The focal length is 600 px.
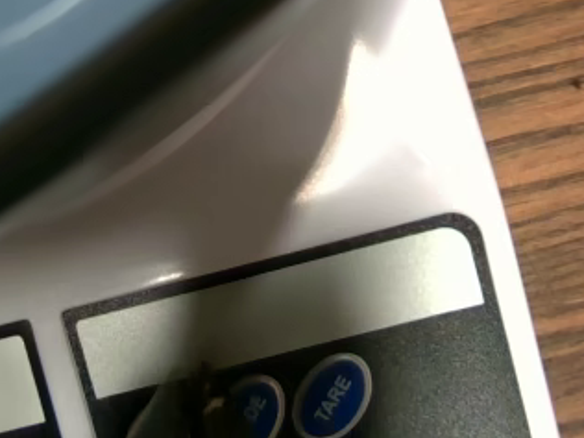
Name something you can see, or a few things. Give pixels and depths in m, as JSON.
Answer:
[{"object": "scale", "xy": [396, 109], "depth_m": 0.100}]

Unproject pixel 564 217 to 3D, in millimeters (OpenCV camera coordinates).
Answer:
(52, 0, 124)

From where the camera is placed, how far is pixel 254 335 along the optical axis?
0.322ft

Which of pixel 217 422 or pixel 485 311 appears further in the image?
pixel 485 311

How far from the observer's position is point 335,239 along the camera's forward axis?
0.324 ft

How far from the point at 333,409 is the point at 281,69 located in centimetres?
5.6

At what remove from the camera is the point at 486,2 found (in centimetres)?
12.6

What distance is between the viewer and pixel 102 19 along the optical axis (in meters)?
0.108

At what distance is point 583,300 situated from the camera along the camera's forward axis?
0.122 meters

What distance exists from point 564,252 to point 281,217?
0.059 meters

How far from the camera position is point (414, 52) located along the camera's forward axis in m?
0.100

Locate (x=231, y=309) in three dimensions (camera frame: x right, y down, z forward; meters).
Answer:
(-0.010, 0.015, 0.097)

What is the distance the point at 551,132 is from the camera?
0.125 m

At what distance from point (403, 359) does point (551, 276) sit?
4.0cm

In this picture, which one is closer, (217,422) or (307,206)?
(217,422)

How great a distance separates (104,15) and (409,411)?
0.287 feet

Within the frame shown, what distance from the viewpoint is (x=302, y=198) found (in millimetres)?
98
